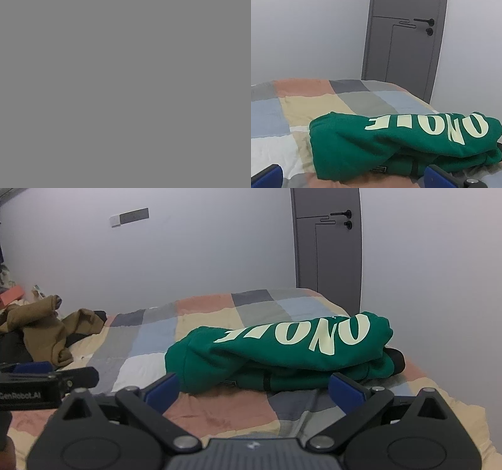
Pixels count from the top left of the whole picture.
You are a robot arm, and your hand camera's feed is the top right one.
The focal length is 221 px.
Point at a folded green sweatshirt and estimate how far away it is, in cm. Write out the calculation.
Pixel: (402, 145)
Edge pixels: (406, 114), (409, 176)
Size in the image = √((409 - 406)² + (176 - 114)²) = 62 px
Real size ≈ 14.9 cm
Distance = focal length · real size / size in the image = 221 · 14.9 / 62 = 53.1 cm
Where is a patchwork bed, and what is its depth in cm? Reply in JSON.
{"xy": [260, 119], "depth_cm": 69.7}
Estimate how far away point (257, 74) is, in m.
1.740
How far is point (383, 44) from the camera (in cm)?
179.4
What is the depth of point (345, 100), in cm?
87.1
